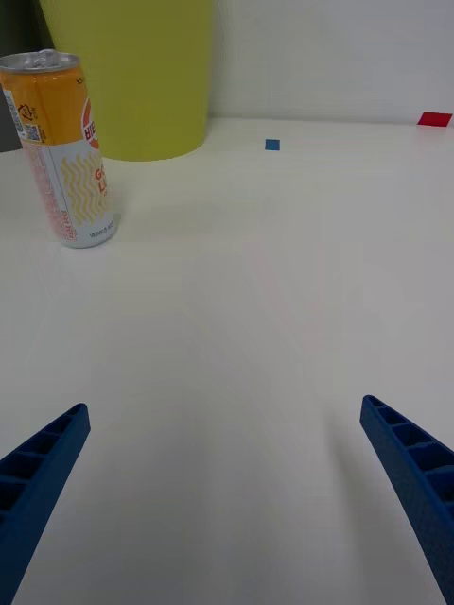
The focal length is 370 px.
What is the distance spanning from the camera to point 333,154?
18.77 inches

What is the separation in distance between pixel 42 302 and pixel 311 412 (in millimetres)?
199

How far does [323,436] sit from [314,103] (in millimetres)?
526

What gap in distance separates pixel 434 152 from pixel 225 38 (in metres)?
0.32

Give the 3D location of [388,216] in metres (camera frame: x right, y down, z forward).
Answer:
(0.162, -0.087, 0.364)

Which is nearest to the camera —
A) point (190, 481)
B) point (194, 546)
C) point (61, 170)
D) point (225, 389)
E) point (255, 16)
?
point (194, 546)

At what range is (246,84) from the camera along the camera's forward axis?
0.54m

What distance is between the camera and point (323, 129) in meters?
0.55

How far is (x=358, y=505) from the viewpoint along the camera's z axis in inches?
6.75

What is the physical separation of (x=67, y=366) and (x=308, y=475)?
15.1 cm

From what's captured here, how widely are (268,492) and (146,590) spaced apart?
0.06 meters

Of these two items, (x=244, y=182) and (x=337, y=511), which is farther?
(x=244, y=182)

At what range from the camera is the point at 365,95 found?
1.788 feet

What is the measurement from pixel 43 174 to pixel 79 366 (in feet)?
0.48

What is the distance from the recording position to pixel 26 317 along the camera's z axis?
0.839ft

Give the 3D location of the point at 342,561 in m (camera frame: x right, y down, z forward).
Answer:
(0.051, 0.109, 0.155)

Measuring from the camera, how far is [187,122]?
442 millimetres

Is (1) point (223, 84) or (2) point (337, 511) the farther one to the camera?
(1) point (223, 84)

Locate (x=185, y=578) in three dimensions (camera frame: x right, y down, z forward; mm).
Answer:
(-15, 112, 150)

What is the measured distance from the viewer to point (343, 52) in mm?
507

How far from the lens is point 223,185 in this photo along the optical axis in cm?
40.6

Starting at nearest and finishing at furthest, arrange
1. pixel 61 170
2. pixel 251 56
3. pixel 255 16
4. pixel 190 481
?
pixel 190 481 → pixel 61 170 → pixel 255 16 → pixel 251 56
